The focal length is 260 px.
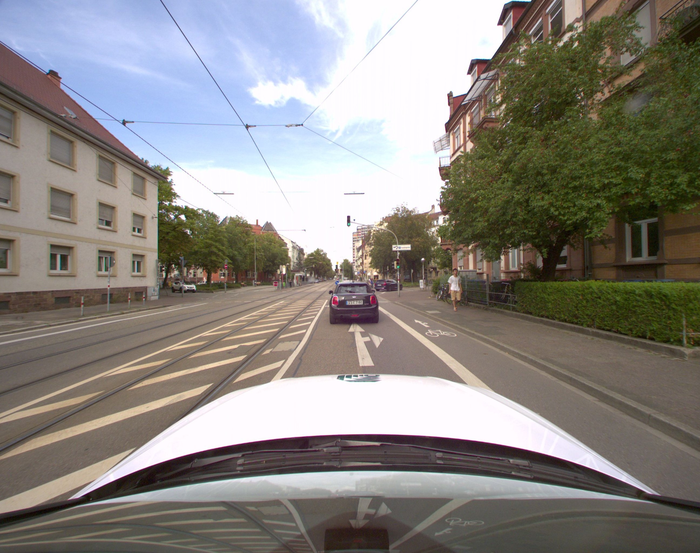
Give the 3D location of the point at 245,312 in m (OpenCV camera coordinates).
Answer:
(-5.39, 1.82, 12.85)

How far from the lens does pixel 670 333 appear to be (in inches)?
179

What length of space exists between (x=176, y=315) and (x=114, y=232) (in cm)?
1095

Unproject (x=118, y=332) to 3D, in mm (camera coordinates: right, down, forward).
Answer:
(-7277, 1760, 8082)

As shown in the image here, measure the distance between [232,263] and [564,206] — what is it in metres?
52.9

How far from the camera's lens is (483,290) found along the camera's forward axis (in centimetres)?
1145

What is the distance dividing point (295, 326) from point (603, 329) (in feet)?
26.7

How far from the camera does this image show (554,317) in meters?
7.18

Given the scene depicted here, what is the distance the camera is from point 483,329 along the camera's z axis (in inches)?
280

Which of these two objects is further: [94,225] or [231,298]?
[231,298]

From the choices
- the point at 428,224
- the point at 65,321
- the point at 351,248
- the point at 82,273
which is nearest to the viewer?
the point at 65,321

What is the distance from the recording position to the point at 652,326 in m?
4.76

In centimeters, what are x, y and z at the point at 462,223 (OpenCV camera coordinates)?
(394, -184, 958)

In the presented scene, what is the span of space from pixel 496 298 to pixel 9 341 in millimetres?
15968

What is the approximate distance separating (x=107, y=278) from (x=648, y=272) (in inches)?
1093

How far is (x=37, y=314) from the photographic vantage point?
41.6 feet

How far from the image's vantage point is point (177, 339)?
719 cm

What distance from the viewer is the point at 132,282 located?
63.1 feet

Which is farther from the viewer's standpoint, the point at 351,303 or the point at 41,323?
the point at 41,323

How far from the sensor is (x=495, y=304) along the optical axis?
1061cm

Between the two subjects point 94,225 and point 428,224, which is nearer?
point 94,225

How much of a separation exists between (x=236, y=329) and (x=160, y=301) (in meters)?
17.0

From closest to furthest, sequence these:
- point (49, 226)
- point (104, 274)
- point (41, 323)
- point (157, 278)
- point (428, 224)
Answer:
point (41, 323) < point (49, 226) < point (104, 274) < point (157, 278) < point (428, 224)
